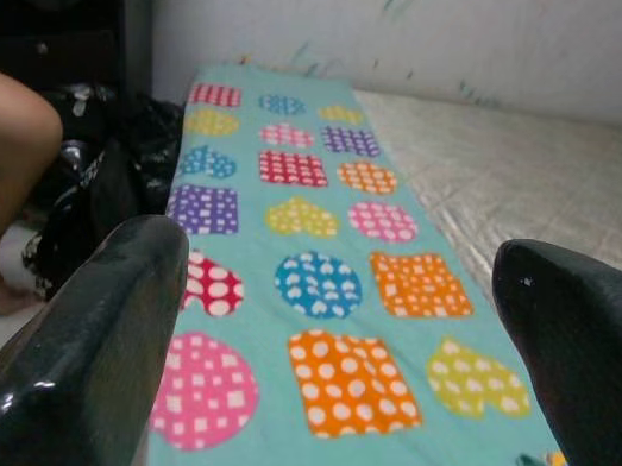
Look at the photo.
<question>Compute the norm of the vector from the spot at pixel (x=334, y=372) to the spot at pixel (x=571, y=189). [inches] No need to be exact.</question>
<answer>33 in.</answer>
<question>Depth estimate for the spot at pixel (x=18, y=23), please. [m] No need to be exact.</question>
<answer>0.91 m.</answer>
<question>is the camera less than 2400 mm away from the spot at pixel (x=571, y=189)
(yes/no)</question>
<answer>Yes.</answer>
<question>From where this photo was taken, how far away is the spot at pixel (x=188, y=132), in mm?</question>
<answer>951 mm.</answer>
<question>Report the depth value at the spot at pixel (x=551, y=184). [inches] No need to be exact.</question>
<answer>43 in.</answer>
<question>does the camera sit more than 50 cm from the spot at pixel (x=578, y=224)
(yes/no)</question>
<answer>Yes.</answer>
